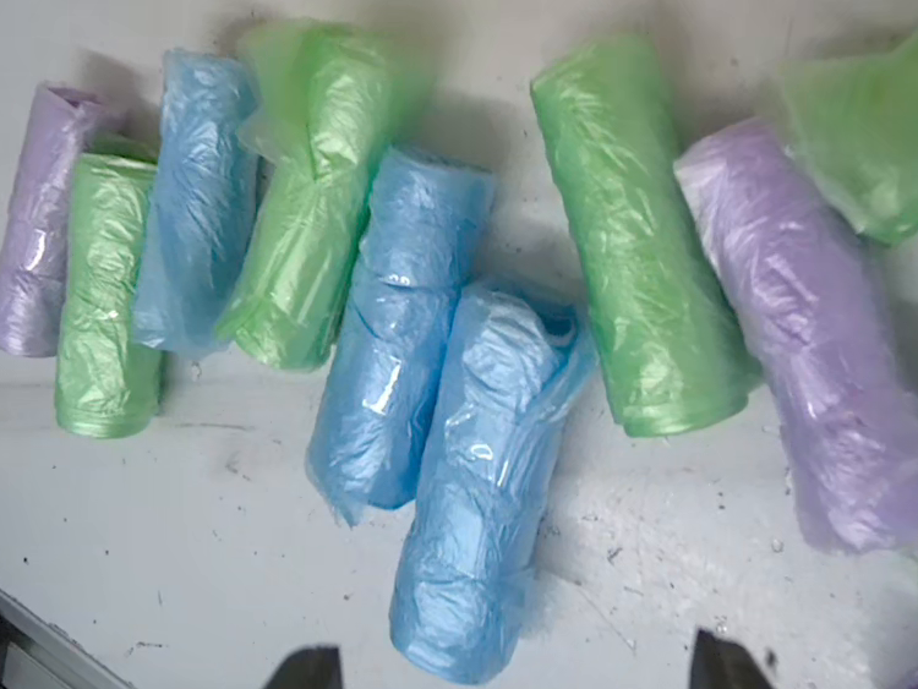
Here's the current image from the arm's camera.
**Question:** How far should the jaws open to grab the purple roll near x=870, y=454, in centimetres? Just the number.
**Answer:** 3.3

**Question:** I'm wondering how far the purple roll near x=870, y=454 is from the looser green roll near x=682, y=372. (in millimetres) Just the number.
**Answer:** 48

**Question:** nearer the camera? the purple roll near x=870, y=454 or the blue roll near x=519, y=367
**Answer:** purple roll

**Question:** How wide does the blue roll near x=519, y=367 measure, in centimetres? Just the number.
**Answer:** 3.9

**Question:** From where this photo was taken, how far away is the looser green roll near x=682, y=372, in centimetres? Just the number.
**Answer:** 21.9

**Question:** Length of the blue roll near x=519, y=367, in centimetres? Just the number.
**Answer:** 11.2

